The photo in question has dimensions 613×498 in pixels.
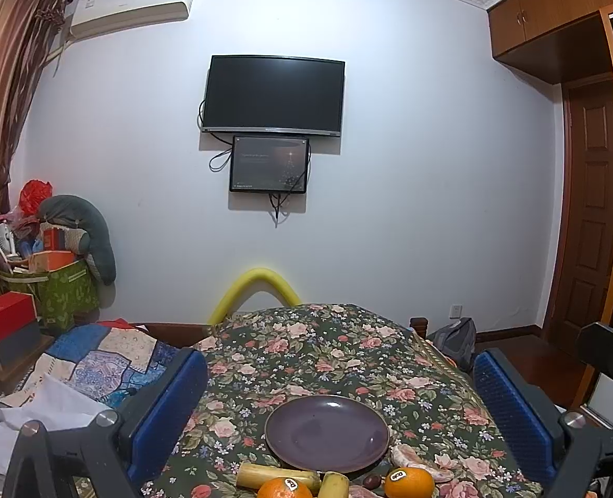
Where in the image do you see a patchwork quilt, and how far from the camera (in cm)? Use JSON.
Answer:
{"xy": [100, 361], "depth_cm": 85.4}

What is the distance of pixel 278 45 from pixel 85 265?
161.4 cm

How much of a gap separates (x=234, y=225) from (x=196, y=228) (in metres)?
0.21

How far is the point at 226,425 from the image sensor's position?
1.485ft

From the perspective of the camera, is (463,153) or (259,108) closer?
(259,108)

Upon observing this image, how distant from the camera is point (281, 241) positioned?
1.73 meters

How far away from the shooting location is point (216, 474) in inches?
13.31

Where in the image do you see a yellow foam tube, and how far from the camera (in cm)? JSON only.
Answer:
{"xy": [259, 275], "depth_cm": 171.1}

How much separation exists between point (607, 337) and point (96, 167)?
80.92 inches

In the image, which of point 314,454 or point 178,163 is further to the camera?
point 178,163

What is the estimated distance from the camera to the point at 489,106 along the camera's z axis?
1713mm

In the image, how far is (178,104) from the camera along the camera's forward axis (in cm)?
154.4

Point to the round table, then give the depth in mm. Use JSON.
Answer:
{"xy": [393, 340], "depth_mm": 825}

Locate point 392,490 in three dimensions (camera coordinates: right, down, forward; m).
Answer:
(0.094, 0.287, 0.291)

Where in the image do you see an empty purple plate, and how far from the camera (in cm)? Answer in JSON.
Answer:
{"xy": [325, 433], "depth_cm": 45.5}

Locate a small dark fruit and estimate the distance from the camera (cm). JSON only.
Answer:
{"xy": [370, 482], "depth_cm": 33.5}

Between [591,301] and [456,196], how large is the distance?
3.945 ft

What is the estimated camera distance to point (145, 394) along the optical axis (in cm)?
8.6

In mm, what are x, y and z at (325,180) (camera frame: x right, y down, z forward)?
(96, -368, 1698)

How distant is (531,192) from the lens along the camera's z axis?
1.85m

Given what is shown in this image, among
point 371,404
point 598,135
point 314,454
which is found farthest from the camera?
point 598,135

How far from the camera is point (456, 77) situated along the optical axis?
166.1 centimetres
